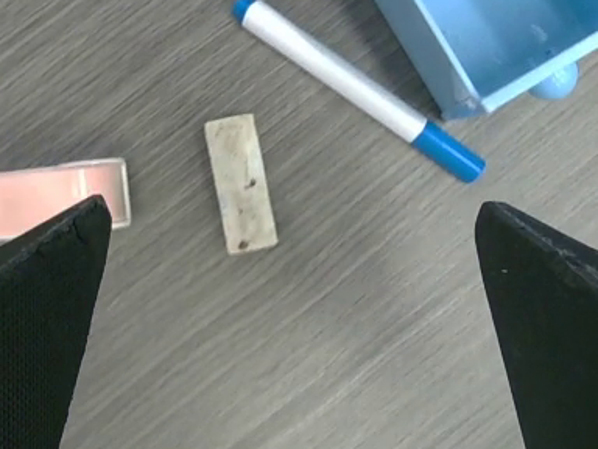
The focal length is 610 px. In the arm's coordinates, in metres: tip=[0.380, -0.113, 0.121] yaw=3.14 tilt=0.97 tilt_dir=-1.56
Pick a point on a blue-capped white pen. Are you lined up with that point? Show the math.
Blue-capped white pen: pixel (254, 14)
Spot straight below the gripper: (307, 205)
Error right in the picture ≈ -0.021 m
Error up in the picture ≈ 0.078 m
Picture right, in the arm's axes = (cos(yaw), sin(yaw)) = (cos(3.14), sin(3.14)) = (-1.000, 0.002)
Picture up, in the arm's axes = (-sin(yaw), cos(yaw)) = (-0.002, -1.000)
Move = error right * picture right + error up * picture up = -0.021 * (-1.000, 0.002) + 0.078 * (-0.002, -1.000) = (0.021, -0.078) m
Target = tip + move = (0.380, -0.113) + (0.021, -0.078) = (0.401, -0.191) m
Distance to move = sqrt(0.021^2 + (-0.078)^2) = 0.081 m
Lined up (within 0.02 m)? 0.081 >= 0.02, so no
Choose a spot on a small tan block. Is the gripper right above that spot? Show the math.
Small tan block: pixel (234, 142)
Spot straight below the gripper: (307, 205)
Error right in the picture ≈ -0.029 m
Error up in the picture ≈ 0.026 m
Picture right, in the arm's axes = (cos(yaw), sin(yaw)) = (cos(3.14), sin(3.14)) = (-1.000, 0.002)
Picture up, in the arm's axes = (-sin(yaw), cos(yaw)) = (-0.002, -1.000)
Move = error right * picture right + error up * picture up = -0.029 * (-1.000, 0.002) + 0.026 * (-0.002, -1.000) = (0.029, -0.026) m
Target = tip + move = (0.380, -0.113) + (0.029, -0.026) = (0.409, -0.139) m
Distance to move = sqrt(0.029^2 + (-0.026)^2) = 0.039 m
Lined up (within 0.02 m)? 0.039 >= 0.02, so no
